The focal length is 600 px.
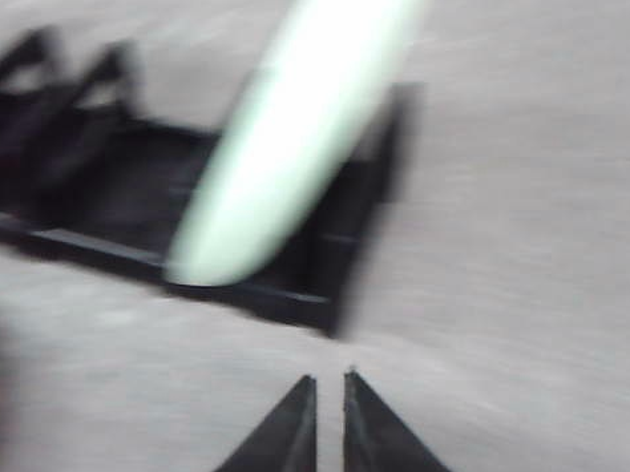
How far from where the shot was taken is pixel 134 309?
12.46 inches

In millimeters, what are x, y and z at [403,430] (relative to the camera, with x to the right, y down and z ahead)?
(15, 32, 98)

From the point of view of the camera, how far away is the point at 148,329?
1.011ft

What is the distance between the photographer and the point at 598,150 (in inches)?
15.46

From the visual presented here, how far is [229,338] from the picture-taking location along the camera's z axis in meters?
0.30

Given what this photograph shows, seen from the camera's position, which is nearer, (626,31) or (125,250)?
(125,250)

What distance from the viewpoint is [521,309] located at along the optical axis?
312mm

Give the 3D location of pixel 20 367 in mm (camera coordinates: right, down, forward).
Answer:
(-143, 64, 295)

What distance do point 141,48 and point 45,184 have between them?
189 millimetres

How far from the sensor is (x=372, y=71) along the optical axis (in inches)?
7.98

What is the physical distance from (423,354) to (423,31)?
0.982 ft

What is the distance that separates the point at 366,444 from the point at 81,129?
1.083 feet

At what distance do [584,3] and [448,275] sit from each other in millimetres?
328

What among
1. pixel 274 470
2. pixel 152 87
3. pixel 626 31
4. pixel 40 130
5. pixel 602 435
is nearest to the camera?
pixel 274 470

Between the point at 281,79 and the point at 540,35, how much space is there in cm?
37.5

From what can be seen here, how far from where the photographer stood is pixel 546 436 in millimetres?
267

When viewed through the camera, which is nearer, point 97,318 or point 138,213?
point 97,318

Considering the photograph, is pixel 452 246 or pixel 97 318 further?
pixel 452 246

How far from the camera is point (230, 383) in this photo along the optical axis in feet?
0.94

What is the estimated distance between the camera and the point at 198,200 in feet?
0.91

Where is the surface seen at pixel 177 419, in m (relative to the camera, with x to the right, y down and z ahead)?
(-0.063, 0.084, 0.276)

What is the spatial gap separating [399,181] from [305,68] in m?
0.20

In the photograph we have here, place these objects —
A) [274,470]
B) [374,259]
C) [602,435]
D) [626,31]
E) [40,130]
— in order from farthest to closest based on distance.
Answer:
1. [626,31]
2. [374,259]
3. [40,130]
4. [602,435]
5. [274,470]
